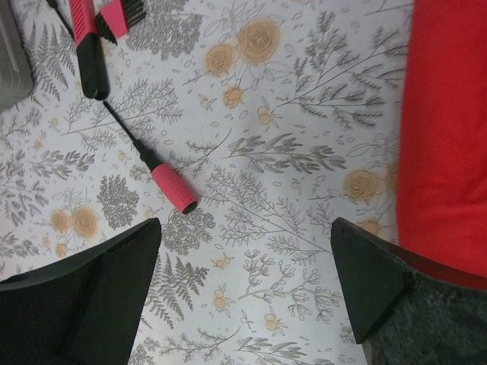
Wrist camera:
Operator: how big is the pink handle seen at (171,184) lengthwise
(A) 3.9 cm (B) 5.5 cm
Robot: (B) 5.5 cm
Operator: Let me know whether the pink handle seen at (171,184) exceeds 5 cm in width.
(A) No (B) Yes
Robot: (A) No
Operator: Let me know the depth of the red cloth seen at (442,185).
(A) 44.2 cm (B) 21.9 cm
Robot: (B) 21.9 cm
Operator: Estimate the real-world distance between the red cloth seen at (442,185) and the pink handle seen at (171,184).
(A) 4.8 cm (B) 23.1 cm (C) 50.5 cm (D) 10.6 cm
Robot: (B) 23.1 cm
